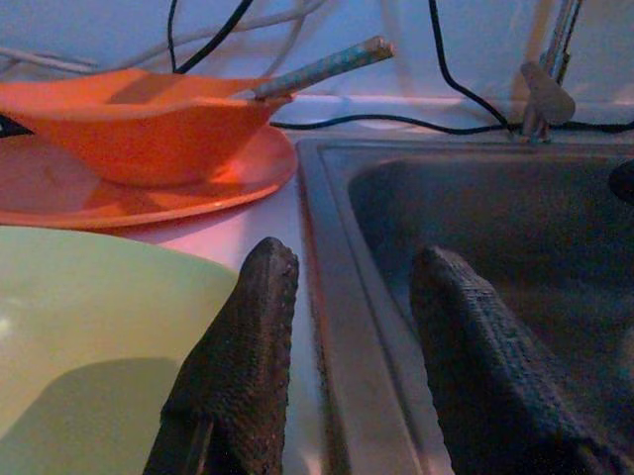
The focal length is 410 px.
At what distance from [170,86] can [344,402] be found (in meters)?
0.320

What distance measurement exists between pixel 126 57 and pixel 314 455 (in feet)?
1.381

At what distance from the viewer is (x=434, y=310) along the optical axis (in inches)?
3.21

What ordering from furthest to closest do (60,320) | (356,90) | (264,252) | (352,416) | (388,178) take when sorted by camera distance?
1. (356,90)
2. (388,178)
3. (60,320)
4. (352,416)
5. (264,252)

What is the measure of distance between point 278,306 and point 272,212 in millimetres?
178

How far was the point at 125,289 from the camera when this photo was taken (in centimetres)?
15.3

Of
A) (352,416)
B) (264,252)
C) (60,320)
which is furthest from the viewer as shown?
(60,320)

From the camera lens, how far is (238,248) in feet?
0.687

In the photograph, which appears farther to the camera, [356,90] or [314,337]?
[356,90]

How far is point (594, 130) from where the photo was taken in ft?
1.565

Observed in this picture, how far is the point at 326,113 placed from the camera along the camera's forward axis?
0.443 meters

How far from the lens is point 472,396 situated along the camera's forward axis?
0.212ft

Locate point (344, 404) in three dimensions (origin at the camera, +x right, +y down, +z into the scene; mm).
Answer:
(7, 48, 119)

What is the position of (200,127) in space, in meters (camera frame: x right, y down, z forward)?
(-0.065, -0.063, 0.215)

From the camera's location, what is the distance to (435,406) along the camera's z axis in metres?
0.080

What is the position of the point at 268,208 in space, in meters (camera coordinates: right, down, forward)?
(-0.032, -0.022, 0.254)

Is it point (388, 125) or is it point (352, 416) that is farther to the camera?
point (388, 125)

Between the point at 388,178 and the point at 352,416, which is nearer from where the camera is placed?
the point at 352,416

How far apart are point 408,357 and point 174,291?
0.291ft

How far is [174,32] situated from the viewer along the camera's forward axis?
383 millimetres

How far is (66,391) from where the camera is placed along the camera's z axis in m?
0.124

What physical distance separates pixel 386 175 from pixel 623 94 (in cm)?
35.2

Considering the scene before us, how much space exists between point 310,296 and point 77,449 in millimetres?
95
